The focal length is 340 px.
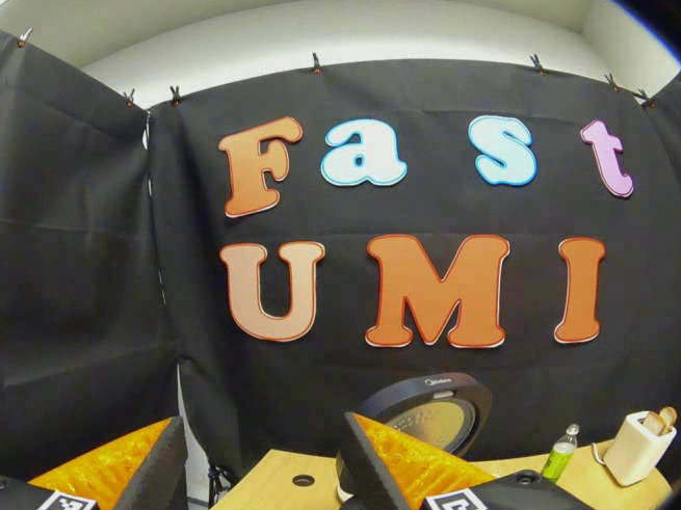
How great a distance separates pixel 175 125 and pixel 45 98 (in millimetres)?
561

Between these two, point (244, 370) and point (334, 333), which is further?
point (244, 370)

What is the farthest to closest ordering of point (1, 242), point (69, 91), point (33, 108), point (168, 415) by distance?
point (168, 415) > point (69, 91) > point (33, 108) > point (1, 242)

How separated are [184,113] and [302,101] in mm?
466

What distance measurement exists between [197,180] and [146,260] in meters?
0.36

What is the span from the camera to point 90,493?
5.3cm

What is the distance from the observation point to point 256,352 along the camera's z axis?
971 mm

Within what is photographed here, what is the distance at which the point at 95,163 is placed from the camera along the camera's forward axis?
767 mm

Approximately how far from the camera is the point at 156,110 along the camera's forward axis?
3.505ft

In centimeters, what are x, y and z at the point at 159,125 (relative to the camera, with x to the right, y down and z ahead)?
(-66.0, -59.7, 106.0)

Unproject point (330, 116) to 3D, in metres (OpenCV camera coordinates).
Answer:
(-0.009, -0.485, 0.954)

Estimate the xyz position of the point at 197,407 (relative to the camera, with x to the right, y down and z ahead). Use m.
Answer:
(-0.485, 0.622, 0.983)

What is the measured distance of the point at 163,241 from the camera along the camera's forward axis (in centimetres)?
102.0

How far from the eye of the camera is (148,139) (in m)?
1.06

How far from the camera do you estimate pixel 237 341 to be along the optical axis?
101.0 cm

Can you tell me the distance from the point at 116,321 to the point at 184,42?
4.635ft

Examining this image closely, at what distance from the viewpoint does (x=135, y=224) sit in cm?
92.7

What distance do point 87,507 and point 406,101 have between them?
110.3 cm

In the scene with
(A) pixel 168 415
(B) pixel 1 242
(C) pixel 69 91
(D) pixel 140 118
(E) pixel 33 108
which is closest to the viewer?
(B) pixel 1 242

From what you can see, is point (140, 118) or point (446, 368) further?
point (140, 118)

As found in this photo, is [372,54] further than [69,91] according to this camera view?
Yes

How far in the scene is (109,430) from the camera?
607mm

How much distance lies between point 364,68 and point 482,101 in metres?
0.40
